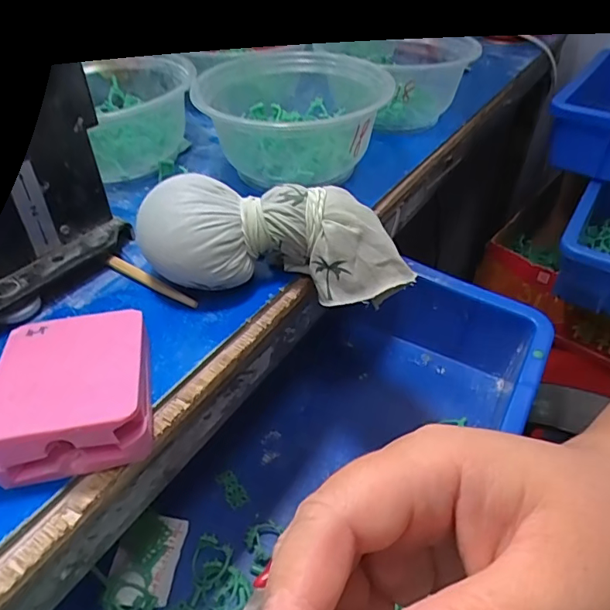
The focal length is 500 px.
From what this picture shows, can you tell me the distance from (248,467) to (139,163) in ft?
0.75

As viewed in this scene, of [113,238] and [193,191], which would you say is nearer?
[193,191]

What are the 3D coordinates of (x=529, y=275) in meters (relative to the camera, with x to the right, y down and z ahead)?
(0.269, -0.035, 0.598)

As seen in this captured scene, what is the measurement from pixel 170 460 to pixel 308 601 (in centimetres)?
14.5

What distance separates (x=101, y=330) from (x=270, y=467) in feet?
0.57

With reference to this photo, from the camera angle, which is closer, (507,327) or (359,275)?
(359,275)

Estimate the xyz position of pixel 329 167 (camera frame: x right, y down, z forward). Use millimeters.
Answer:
(17, -95, 343)

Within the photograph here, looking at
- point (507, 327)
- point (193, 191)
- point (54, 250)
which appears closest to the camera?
point (193, 191)

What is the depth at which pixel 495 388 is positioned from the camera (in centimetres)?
40.1

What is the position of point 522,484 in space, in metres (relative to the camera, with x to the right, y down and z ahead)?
(0.055, 0.045, 0.125)

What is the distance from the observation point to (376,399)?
38.9 cm

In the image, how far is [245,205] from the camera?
0.854 ft

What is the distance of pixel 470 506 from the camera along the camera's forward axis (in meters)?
0.13

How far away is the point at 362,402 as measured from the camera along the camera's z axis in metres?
0.39

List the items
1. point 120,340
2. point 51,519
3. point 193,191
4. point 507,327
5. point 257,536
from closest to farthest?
point 51,519 < point 120,340 < point 193,191 < point 257,536 < point 507,327

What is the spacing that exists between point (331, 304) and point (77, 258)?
0.14 meters

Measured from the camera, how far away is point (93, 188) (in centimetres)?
28.0

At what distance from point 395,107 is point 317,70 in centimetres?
7.1

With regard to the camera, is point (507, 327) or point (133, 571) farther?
point (507, 327)

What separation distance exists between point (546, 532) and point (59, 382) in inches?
6.86

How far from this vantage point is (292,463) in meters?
0.35

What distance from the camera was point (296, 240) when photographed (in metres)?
0.26

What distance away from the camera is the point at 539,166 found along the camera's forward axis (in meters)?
0.67
